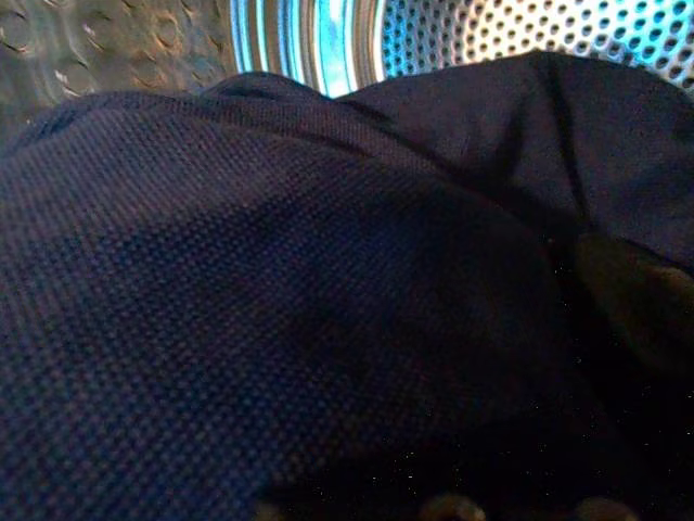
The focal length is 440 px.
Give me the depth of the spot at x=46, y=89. 27.9 cm
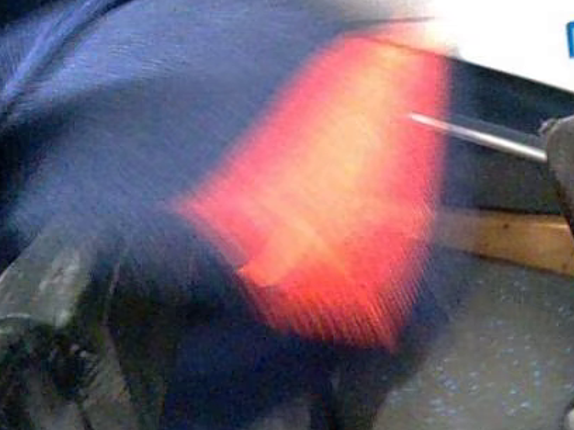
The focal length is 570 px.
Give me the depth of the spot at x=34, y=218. 7.7 cm
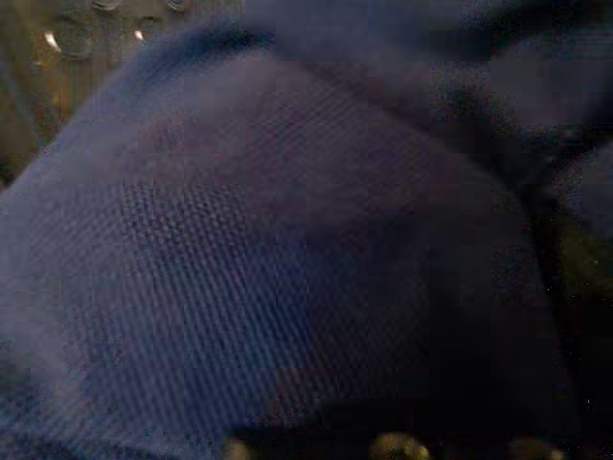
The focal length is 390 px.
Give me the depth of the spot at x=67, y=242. 6.0 cm
